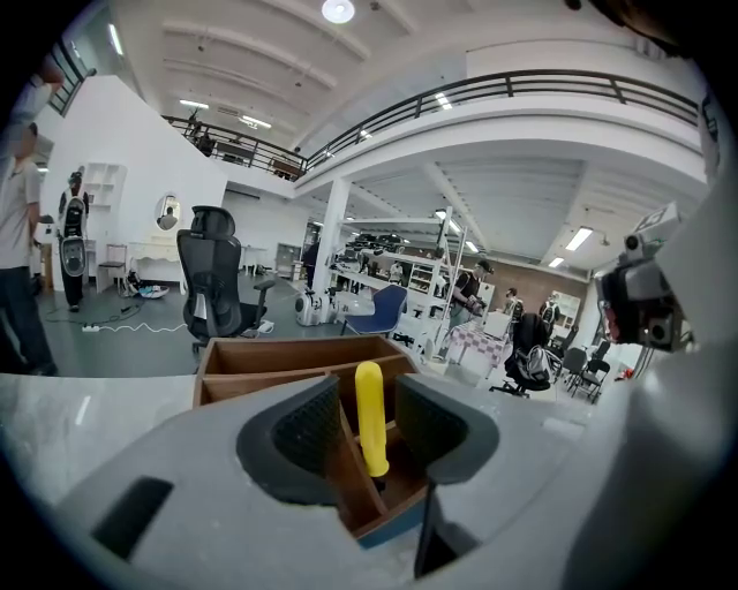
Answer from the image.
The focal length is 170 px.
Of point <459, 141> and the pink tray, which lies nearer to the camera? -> Not visible.
Please report how much more distance separates the camera from point <223, 250> than from the yellow screwdriver at <369, 398>. Report lengths in m. No need to be exact. Leave out the unit. -> 0.7
When you look at this photo, can you tell me which of the two, point <460, 209> or point <458, 311>, is positioned farther away from the camera that took it? -> point <460, 209>
Would you say point <227, 299> sits under 2 metres away from the camera? True or false? -> True.
